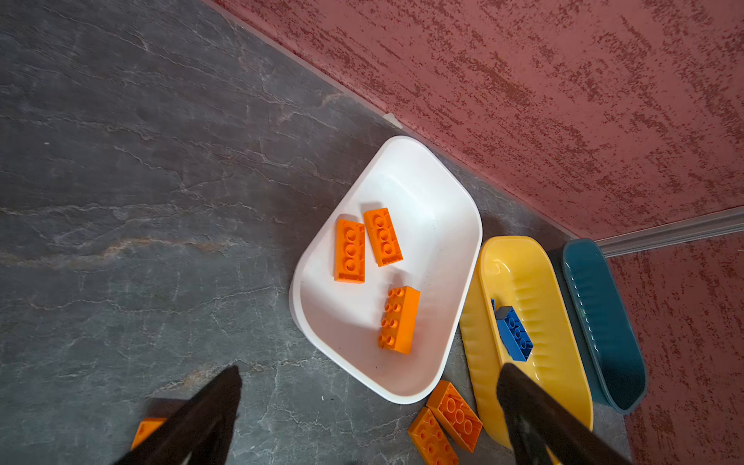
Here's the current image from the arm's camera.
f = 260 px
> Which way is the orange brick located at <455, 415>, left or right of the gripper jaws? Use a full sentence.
Compared with the jaws, the orange brick located at <455, 415> is off to the right.
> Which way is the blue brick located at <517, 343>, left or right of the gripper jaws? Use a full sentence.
Compared with the jaws, the blue brick located at <517, 343> is off to the right.
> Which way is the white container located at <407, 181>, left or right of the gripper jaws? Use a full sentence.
Compared with the jaws, the white container located at <407, 181> is off to the right.
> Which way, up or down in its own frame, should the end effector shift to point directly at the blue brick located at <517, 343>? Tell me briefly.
It's down in the gripper's frame.
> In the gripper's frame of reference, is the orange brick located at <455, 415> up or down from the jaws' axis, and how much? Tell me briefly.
The gripper should go 21.2 cm down.
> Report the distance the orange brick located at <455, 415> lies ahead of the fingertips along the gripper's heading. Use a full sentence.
The fingertips would draw even with the orange brick located at <455, 415> after a forward move of 11.0 cm.
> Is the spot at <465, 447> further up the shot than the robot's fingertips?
No.
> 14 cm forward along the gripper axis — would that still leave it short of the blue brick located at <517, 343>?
Yes
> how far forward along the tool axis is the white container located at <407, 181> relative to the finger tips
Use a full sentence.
In the pointing direction, the distance still to close between the jaws and the white container located at <407, 181> is 28.4 cm.
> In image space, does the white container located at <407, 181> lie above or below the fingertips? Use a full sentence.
In the photo, the white container located at <407, 181> is above the fingertips.
